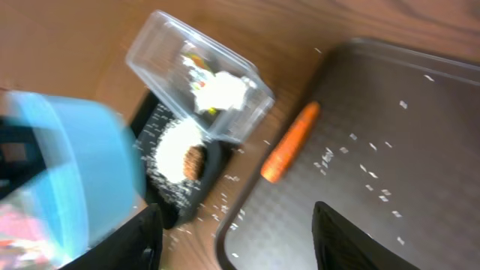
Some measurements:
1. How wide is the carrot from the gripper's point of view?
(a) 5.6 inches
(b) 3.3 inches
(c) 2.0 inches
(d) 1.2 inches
d
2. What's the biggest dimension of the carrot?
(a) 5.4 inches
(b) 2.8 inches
a
